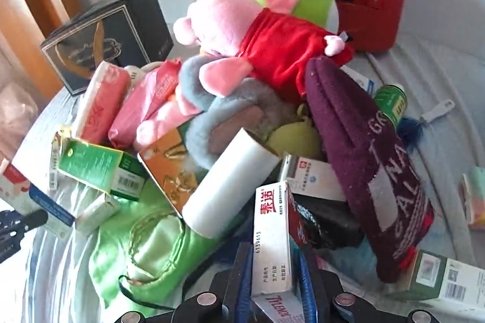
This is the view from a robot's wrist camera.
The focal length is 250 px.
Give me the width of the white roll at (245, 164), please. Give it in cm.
4.2 cm.

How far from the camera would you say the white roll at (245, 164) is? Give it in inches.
8.2 in.

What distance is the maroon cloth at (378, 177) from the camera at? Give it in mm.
153 mm.

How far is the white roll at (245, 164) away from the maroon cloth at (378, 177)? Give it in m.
0.106 m.

